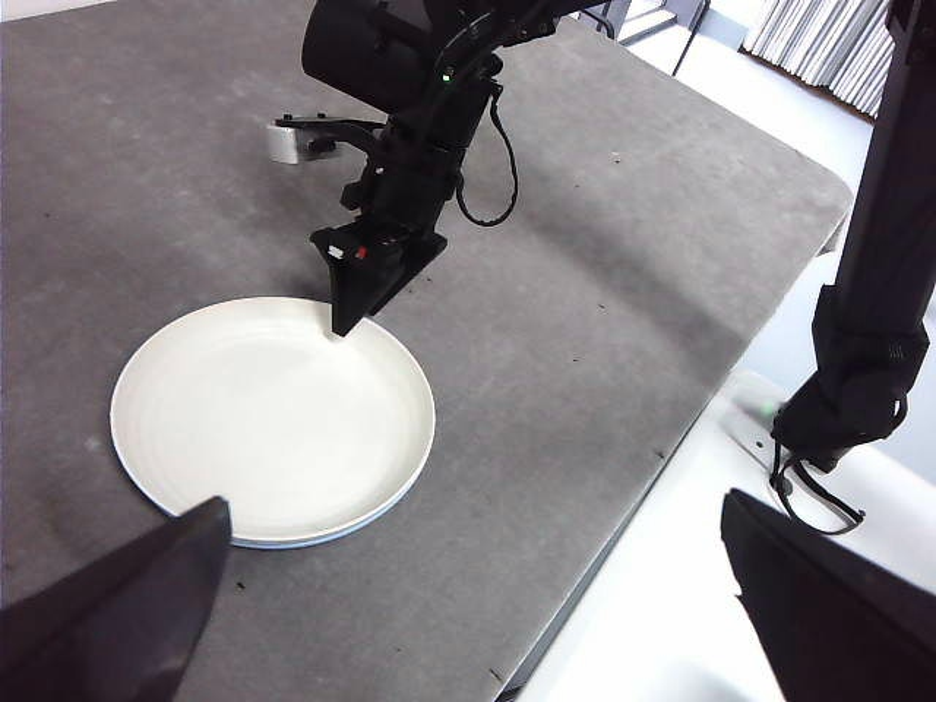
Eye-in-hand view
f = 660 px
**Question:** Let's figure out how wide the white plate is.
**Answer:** About 20.9 cm across.

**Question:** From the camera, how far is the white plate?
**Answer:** Roughly 46.9 cm from the viewpoint.

